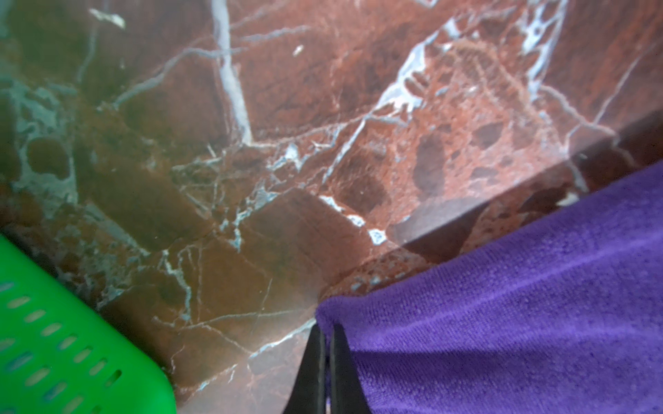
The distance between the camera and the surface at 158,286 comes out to 104 mm.
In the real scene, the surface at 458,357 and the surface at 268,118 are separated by 111 mm, point to point.
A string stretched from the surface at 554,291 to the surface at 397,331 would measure 55 mm.
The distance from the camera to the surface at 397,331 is 90 mm.
